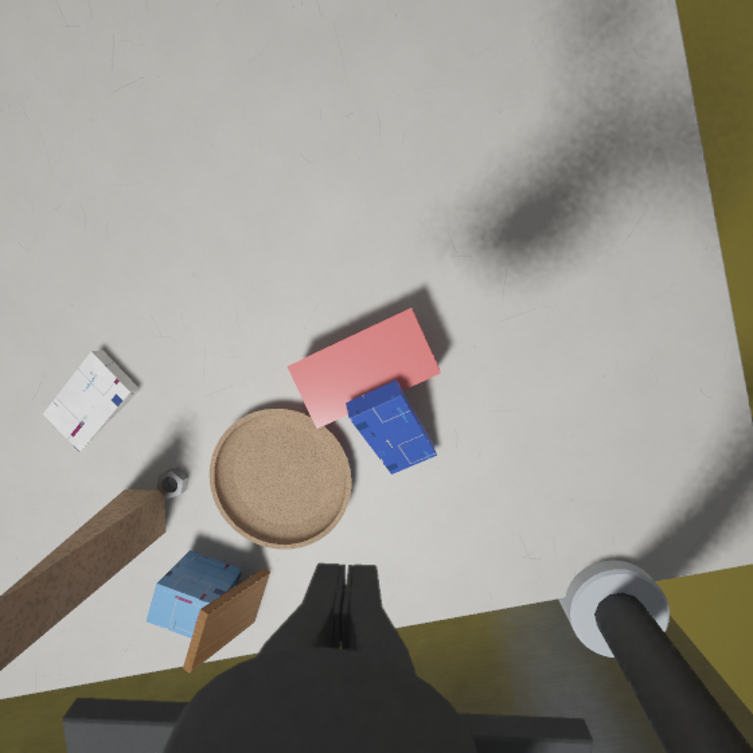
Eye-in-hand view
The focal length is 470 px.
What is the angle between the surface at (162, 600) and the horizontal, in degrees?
0

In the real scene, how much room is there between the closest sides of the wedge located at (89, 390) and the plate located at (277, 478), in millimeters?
100

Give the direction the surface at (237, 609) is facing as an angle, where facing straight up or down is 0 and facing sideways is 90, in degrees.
72

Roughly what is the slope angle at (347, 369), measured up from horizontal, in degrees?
0

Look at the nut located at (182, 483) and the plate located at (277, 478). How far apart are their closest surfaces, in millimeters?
30

